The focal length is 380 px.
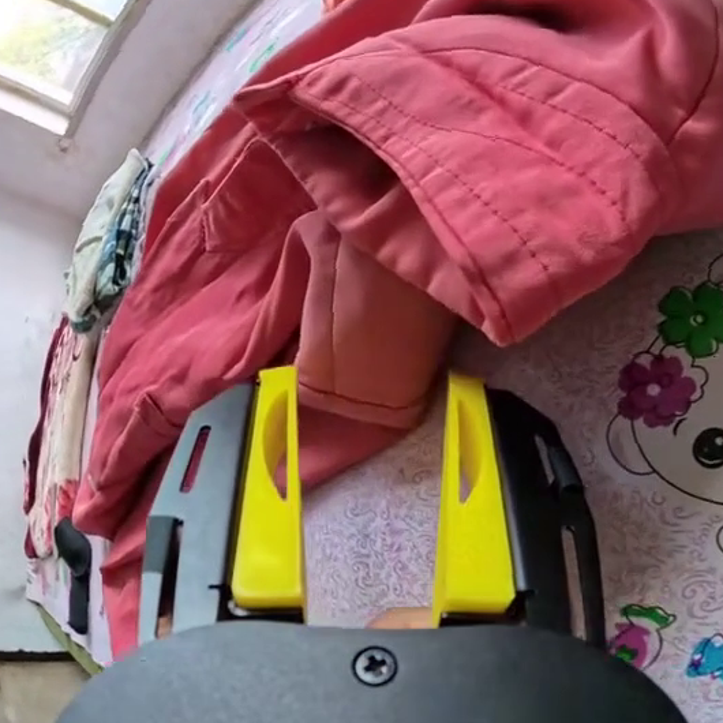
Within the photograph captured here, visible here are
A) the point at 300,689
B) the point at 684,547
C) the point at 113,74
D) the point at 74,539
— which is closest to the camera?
the point at 300,689

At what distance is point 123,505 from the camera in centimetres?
42.3

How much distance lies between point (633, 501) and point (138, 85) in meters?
2.719

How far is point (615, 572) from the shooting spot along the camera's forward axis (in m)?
0.124

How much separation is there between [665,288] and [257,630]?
20.0 centimetres

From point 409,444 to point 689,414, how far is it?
0.467 feet

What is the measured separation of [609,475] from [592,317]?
0.246 feet

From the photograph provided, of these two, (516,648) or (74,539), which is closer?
(516,648)

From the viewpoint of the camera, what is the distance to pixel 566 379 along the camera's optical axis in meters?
0.166

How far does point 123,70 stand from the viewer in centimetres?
158.3

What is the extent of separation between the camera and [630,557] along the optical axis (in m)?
0.122

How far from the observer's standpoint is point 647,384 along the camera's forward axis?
0.140m

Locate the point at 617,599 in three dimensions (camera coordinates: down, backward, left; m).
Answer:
(0.099, -0.119, -0.106)

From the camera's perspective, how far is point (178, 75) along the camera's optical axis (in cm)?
171.9

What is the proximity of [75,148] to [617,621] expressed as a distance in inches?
123.10

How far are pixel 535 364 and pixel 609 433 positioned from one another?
0.161ft

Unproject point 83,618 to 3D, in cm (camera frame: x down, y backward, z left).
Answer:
(58.3, -61.9, 63.8)

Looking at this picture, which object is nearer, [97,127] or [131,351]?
[131,351]

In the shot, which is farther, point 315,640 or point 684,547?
point 684,547

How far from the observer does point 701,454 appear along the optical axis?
0.116 m

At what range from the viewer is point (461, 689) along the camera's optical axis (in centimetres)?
4.0

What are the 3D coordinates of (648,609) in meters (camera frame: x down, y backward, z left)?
(0.101, -0.109, -0.117)

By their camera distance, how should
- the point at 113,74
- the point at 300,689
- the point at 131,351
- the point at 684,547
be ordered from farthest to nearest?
the point at 113,74 → the point at 131,351 → the point at 684,547 → the point at 300,689
